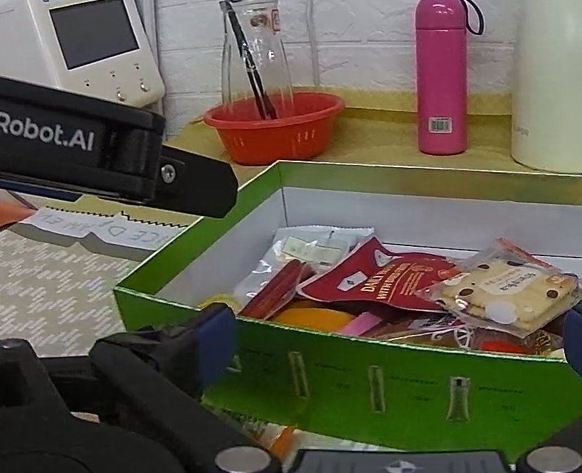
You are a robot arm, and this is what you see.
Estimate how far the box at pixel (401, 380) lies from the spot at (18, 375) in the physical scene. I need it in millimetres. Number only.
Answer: 168
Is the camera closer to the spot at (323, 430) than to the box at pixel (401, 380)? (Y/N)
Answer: N
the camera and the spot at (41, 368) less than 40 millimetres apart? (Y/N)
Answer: N
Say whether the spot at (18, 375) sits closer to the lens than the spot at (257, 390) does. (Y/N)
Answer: Y
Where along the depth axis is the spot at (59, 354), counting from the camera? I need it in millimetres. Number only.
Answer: 342
